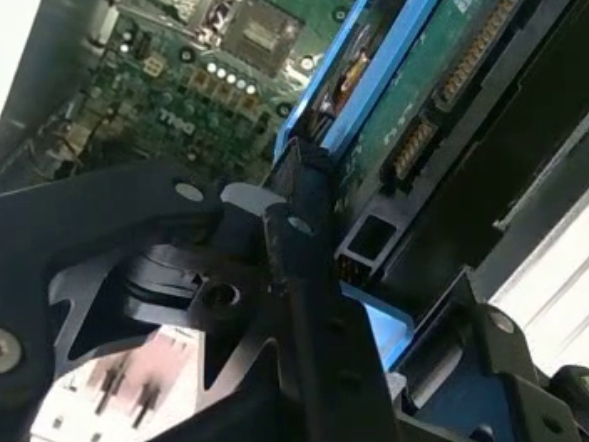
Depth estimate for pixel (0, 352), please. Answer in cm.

6.8 centimetres

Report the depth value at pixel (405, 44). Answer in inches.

5.4 inches

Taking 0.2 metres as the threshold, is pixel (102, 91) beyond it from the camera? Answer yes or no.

yes

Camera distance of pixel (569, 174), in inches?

12.0 inches

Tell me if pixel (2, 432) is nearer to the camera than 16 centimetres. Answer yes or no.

yes

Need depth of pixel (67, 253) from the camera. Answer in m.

0.086 metres

